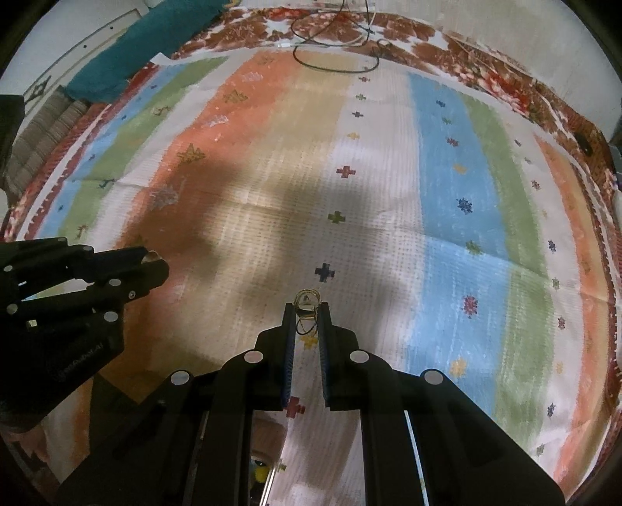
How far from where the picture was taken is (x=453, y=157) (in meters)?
0.26

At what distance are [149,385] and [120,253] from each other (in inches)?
4.95

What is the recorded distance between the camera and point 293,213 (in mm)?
220

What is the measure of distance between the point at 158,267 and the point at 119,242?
0.472ft

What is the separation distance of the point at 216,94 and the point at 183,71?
217mm

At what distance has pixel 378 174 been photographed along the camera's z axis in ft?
0.78

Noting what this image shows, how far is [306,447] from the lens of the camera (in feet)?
0.47

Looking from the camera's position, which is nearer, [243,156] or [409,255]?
[409,255]

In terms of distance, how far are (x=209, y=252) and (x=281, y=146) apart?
0.14 metres

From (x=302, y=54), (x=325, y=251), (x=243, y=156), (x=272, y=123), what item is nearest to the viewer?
(x=325, y=251)

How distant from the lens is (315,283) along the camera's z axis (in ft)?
0.64

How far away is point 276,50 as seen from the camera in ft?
1.22

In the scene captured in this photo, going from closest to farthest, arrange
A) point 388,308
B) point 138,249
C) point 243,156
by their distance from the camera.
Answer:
point 138,249 → point 388,308 → point 243,156

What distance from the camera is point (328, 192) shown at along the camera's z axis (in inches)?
8.99

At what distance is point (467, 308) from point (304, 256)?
0.16 metres

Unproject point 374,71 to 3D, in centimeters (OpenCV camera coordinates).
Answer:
(11.8, -33.9, 33.7)

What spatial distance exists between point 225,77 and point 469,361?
0.54 m

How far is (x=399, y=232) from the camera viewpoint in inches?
8.23

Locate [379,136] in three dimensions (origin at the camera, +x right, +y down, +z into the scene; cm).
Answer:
(8.5, -14.6, 26.2)

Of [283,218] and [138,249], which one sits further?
[283,218]

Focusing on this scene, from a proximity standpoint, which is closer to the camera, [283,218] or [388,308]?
[388,308]

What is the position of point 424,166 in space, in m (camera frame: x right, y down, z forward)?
(0.133, -0.103, 0.245)

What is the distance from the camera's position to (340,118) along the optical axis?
27.5cm
